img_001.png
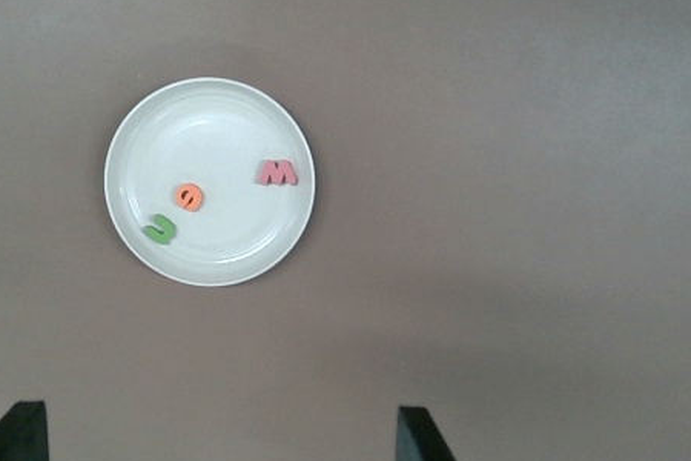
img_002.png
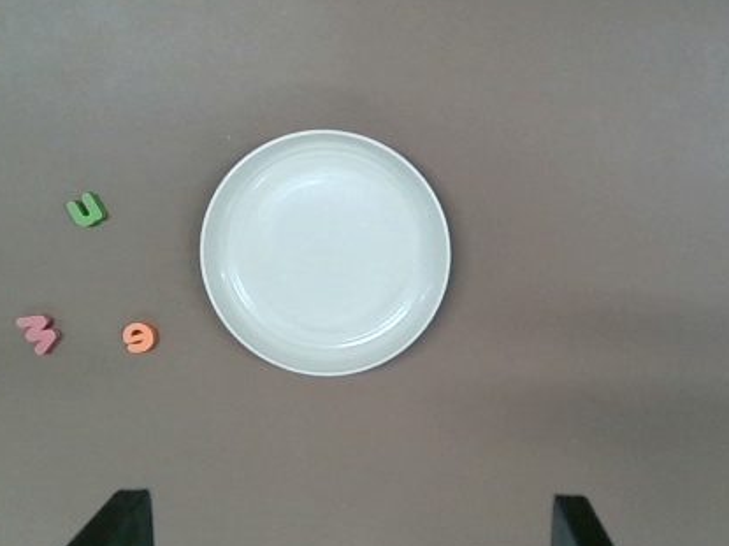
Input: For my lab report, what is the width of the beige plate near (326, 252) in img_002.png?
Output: Just about 20.0 centimetres.
